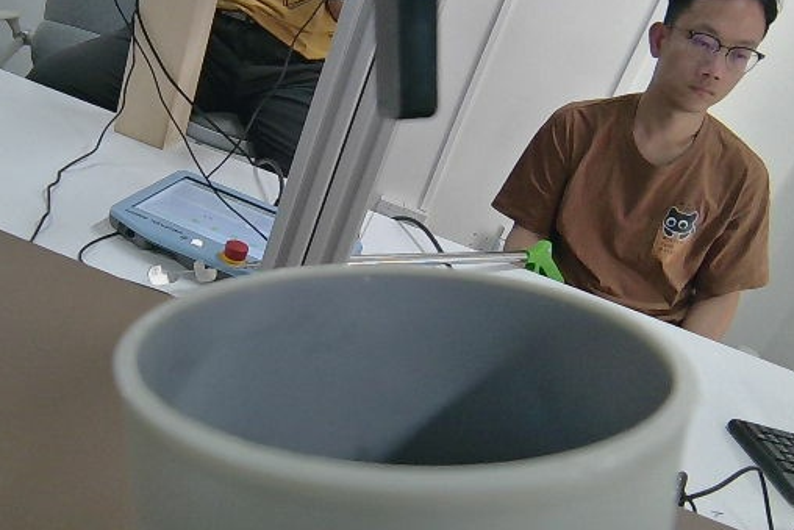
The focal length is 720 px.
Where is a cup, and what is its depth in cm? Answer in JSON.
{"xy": [372, 447], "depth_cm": 15.9}
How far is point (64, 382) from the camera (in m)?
0.482
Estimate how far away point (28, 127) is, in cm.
113.3
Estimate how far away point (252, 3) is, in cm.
152.8
